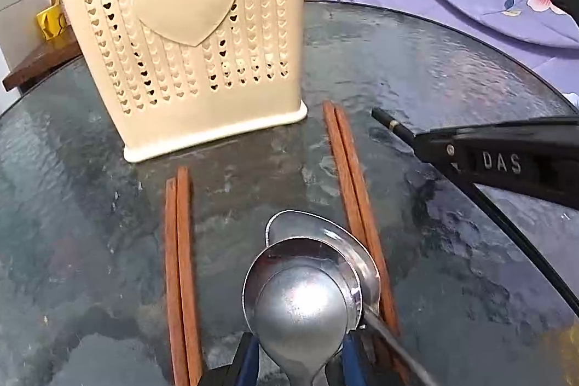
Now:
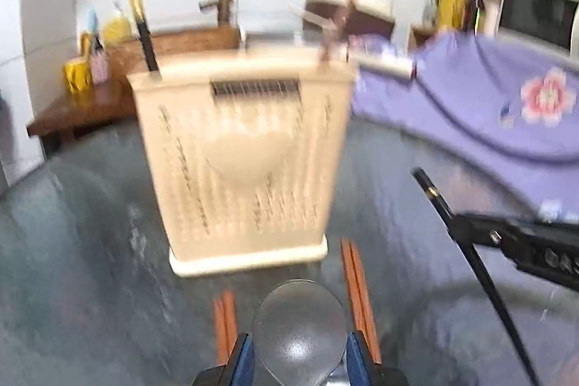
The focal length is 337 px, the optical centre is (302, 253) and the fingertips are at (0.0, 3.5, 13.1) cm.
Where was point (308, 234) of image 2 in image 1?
[280, 97]
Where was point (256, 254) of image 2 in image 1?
[219, 128]
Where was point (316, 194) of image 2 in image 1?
[280, 46]
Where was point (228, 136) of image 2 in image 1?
out of view
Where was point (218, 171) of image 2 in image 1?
[155, 32]
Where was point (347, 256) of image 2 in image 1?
[330, 116]
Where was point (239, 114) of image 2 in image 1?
out of view
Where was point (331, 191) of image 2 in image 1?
[299, 43]
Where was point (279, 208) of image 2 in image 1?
[236, 67]
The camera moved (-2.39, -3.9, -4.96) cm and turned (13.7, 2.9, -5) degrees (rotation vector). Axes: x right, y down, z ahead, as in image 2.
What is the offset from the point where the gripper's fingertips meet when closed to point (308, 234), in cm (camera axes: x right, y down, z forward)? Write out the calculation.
Same point in image 1: (280, 97)
Lens distortion: too large to triangulate
Estimated depth: about 27.2 cm
Right of the camera = (x - centre x) * depth / focal length = (308 - 302) * 27.2 / 337 = 0.5 cm
Down from the camera = (y - centre y) * depth / focal length = (234 - 253) * 27.2 / 337 = -1.5 cm
From the fingertips = (right, down, depth) - fingertips = (0.5, -1.5, 27.2) - (0.0, 3.5, 13.1) = (0.5, -5.0, 14.1) cm
Between the fingers? no
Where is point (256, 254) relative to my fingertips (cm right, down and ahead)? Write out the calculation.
Same point in image 1: (219, 128)
Lens distortion: too large to triangulate
Estimated depth: about 27.2 cm
Right of the camera = (x - centre x) * depth / focal length = (256 - 302) * 27.2 / 337 = -3.7 cm
Down from the camera = (y - centre y) * depth / focal length = (254 - 253) * 27.2 / 337 = 0.1 cm
From the fingertips = (right, down, depth) - fingertips = (-3.7, 0.1, 27.2) - (0.0, 3.5, 13.1) = (-3.7, -3.4, 14.1) cm
Between the fingers? no
